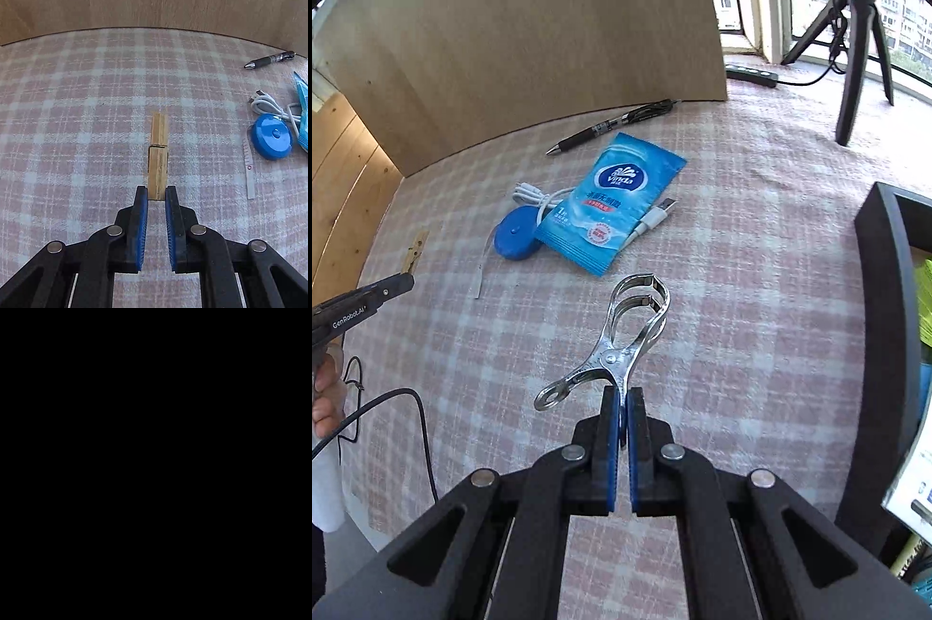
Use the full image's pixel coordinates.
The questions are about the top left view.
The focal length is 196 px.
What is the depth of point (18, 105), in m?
0.175
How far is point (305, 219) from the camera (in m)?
0.151
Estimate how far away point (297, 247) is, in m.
0.139
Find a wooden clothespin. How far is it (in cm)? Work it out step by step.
Position in the image: (158, 154)
Edges: (148, 156), (168, 156)
Size in pixels = 168 − 148 = 20 px
Physical size ≈ 1.3 cm
Distance = focal length × physical size ÷ size in pixels = 196 × 1.3 ÷ 20 = 12.7 cm
